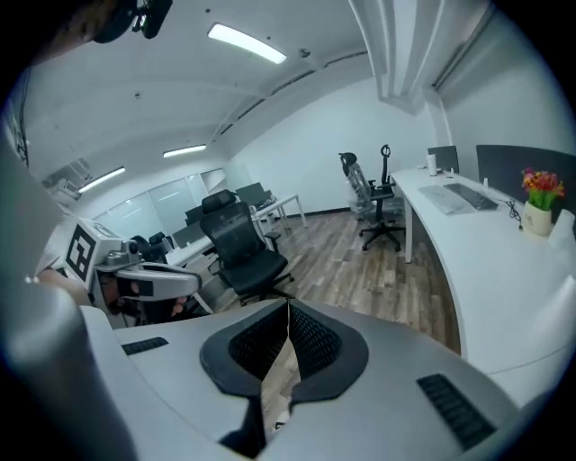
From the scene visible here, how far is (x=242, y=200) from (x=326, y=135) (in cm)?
212.5

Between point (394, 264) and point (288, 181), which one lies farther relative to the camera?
point (288, 181)

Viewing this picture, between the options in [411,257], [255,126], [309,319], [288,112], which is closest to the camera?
[309,319]

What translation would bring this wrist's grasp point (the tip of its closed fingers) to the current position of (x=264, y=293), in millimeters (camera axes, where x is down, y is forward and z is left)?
(547, 1168, 231)

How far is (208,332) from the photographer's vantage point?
52 mm

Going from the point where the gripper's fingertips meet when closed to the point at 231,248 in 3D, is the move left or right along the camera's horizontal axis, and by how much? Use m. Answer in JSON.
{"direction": "left", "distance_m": 0.542}

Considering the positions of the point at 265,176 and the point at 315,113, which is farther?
the point at 265,176

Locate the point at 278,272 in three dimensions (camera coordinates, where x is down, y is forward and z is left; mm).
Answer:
(319, 1066, 77)

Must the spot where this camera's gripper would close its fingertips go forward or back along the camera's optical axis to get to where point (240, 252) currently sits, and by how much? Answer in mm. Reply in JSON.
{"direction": "forward", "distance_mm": 1201}

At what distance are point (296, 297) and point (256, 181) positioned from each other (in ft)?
11.90

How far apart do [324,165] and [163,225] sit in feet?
13.74

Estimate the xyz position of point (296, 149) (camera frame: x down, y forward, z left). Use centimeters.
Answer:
(-191.9, 287.0, -19.5)

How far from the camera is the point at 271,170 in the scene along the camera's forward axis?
349.5 centimetres

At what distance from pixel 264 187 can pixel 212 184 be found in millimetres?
1708

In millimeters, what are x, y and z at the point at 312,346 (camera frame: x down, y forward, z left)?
(71, 70, -15)

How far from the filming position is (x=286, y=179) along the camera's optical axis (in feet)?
11.09

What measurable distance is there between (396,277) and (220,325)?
1.43 m

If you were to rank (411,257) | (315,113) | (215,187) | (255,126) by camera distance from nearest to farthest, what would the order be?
(411,257) → (315,113) → (255,126) → (215,187)

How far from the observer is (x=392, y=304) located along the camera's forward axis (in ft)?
2.65

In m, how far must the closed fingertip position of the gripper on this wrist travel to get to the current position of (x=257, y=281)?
0.95

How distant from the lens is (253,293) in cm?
131.9

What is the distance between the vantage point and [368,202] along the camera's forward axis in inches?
54.13

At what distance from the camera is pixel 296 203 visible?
11.957 ft

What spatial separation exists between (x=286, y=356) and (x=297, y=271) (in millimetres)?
972

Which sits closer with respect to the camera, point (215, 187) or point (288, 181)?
point (288, 181)

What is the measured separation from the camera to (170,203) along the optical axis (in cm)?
292.2

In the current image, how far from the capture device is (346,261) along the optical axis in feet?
4.85
